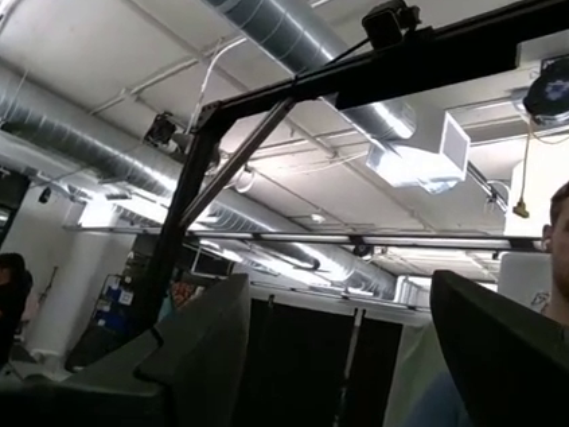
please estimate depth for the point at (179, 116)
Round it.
4.2 m
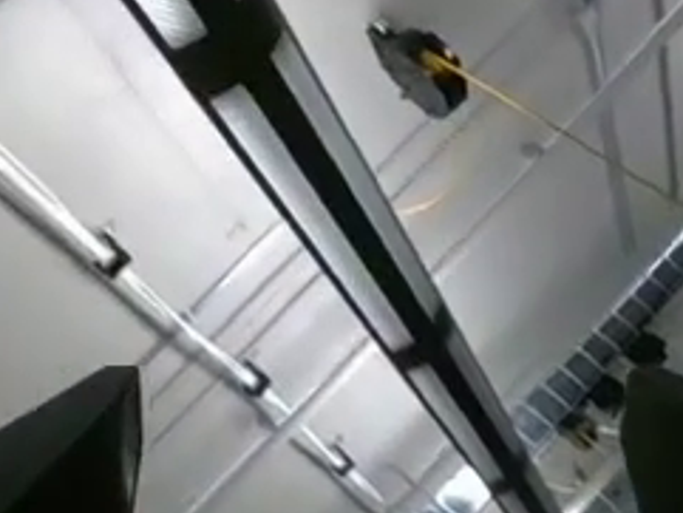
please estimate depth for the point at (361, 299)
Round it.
2.2 m
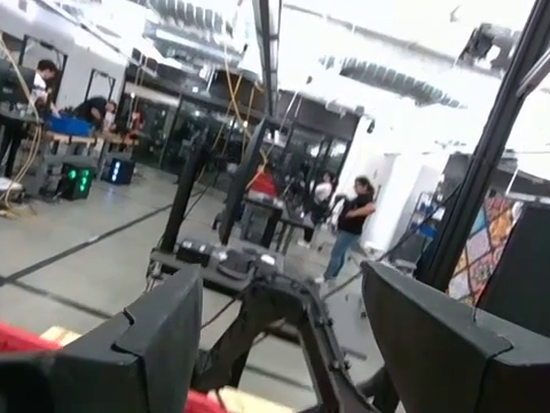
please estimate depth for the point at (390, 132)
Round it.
5.5 m
